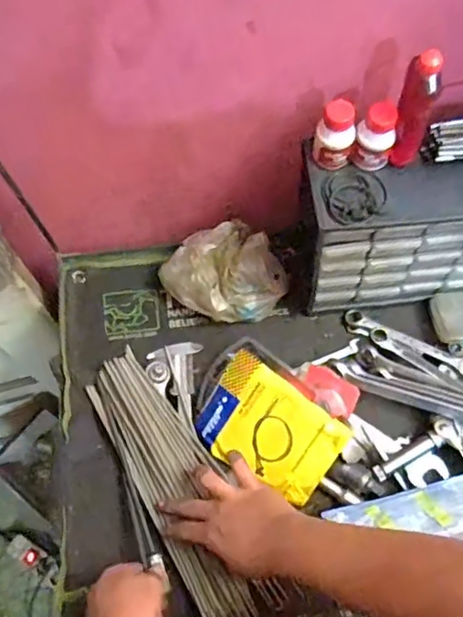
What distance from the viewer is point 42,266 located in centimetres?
81.5

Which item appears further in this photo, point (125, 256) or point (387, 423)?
point (125, 256)

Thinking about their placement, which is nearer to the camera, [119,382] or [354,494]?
[354,494]

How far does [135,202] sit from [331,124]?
0.308 meters

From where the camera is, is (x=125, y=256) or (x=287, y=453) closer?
(x=287, y=453)

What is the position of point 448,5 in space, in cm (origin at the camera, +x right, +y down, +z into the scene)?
(20.4, -28.4, 56.2)

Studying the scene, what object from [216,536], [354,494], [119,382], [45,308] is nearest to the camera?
[216,536]

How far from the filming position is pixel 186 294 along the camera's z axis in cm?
75.3

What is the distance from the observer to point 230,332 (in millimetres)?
782

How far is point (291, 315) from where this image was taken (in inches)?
30.66

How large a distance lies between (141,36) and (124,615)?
1.740 feet

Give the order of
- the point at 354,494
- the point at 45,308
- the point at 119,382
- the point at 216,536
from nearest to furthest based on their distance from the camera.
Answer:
1. the point at 216,536
2. the point at 354,494
3. the point at 119,382
4. the point at 45,308

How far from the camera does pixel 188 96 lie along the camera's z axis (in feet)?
2.086

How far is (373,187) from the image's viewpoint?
0.620 m

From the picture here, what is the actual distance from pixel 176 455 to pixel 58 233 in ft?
1.102

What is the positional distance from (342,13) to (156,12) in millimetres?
174

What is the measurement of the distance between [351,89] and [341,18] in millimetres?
82

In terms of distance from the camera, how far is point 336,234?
0.620 metres

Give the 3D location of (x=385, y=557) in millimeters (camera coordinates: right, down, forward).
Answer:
(114, 184, 422)

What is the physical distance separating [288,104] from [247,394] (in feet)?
1.086

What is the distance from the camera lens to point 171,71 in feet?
1.971

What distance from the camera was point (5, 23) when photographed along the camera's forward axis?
0.529 m

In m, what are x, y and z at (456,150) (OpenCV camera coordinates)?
(0.230, -0.162, 0.607)
